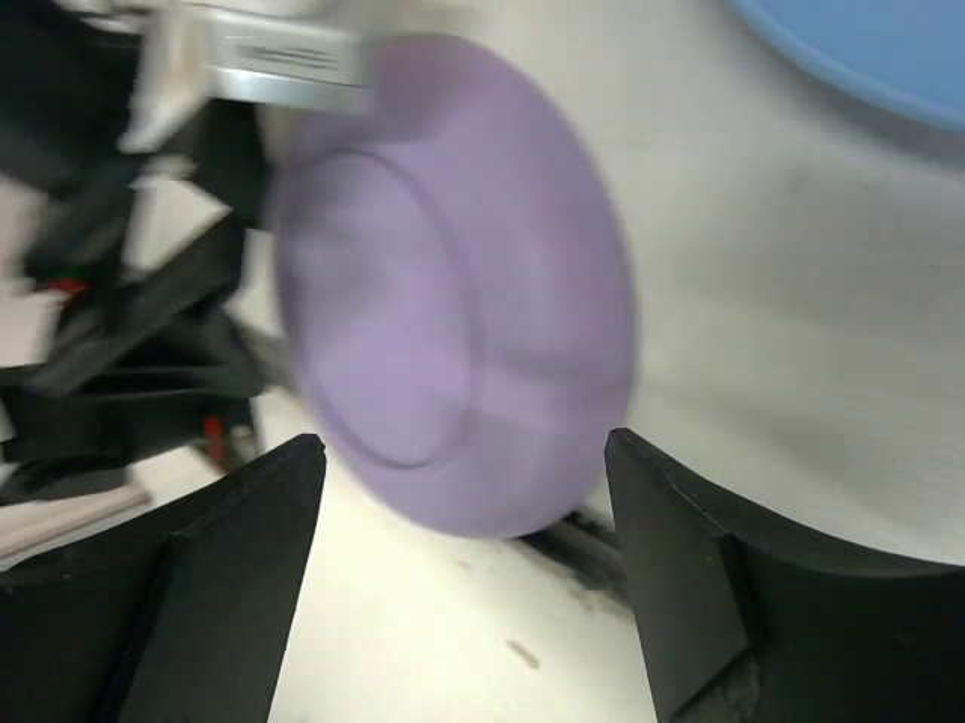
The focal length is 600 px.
**distance gripper fingertips→the blue plate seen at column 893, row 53?**
0.117 m

